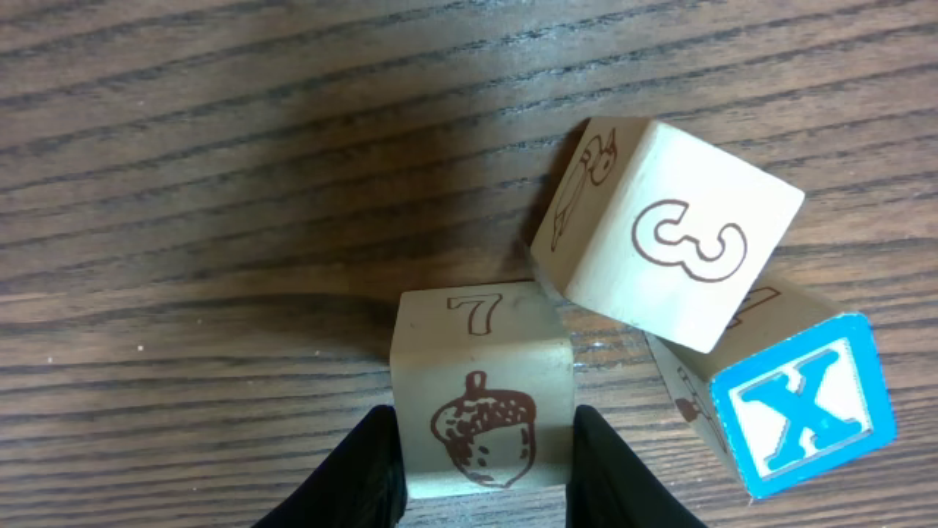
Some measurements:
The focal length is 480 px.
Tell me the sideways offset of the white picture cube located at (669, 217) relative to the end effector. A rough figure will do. Right 31 millimetres.
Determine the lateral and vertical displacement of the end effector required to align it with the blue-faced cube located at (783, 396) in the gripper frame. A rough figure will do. Right 57 millimetres; up 14 millimetres.
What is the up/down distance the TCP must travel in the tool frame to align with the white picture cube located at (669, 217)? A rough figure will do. Up 47 millimetres.
